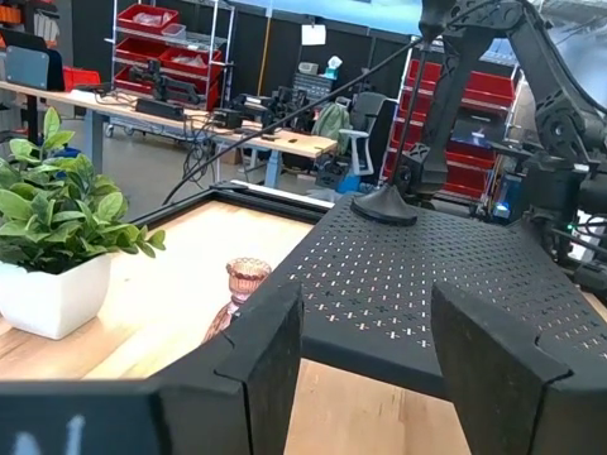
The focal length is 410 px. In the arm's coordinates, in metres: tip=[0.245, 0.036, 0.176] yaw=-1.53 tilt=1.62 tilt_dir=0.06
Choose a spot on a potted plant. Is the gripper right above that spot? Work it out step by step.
Potted plant: at (38, 212)
Where the gripper would land: below the image
Offset right in the image ≈ -0.216 m
Offset up in the image ≈ 0.184 m
Image right, in the arm's axes = (cos(yaw), sin(yaw)) = (cos(-1.53), sin(-1.53)) = (0.041, -0.999)
Image up, in the arm's axes = (-sin(yaw), cos(yaw)) = (0.999, 0.041)
Move = offset right × image right + offset up × image up = -0.216 × (0.041, -0.999) + 0.184 × (0.999, 0.041) = (0.175, 0.223) m
Target = tip + move = (0.245, 0.036) + (0.175, 0.223) = (0.420, 0.259) m
Length of the move = √(0.175² + 0.223²) = 0.283 m
Lined up (within 0.02 m)? 0.283 ≥ 0.02, so no
